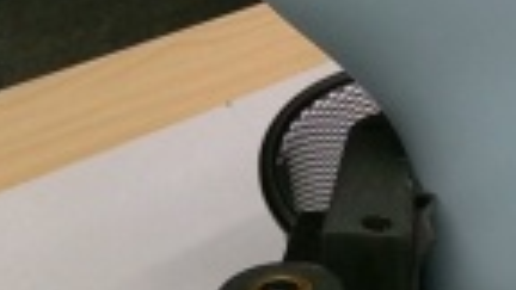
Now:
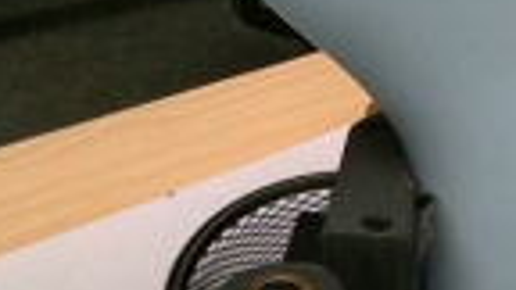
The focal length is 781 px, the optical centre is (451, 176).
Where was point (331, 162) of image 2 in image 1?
hidden
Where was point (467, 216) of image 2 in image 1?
moved
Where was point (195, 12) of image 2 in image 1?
out of view
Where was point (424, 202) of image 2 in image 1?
on the gripper
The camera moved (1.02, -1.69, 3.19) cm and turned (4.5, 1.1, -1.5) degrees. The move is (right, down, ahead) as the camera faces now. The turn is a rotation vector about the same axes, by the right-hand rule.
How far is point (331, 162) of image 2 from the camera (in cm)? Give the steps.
In image 1: hidden, so can't triangulate
Estimated depth ≈ 37.4 cm
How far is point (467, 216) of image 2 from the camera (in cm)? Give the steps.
In image 1: it moved, so can't triangulate
Estimated depth ≈ 8.6 cm
